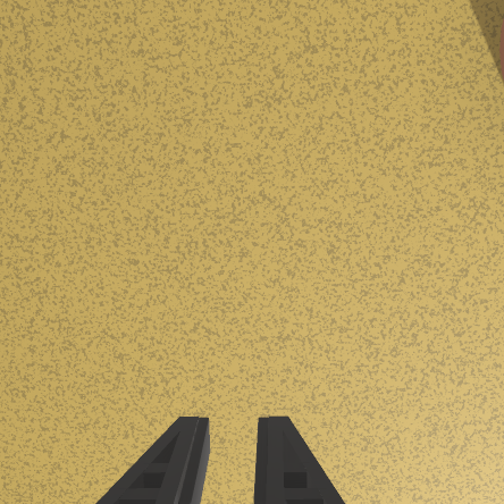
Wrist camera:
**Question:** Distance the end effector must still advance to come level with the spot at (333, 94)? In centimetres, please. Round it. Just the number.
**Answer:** 13

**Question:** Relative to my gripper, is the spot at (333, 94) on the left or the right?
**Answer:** right

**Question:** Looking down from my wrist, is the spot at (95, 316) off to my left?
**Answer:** yes

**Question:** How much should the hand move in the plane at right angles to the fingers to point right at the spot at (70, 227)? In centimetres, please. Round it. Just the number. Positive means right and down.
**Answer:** [-8, -2]

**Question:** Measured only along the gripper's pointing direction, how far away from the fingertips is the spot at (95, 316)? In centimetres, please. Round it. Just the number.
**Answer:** 14

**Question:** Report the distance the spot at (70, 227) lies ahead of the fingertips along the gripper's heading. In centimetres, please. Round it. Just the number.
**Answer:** 14

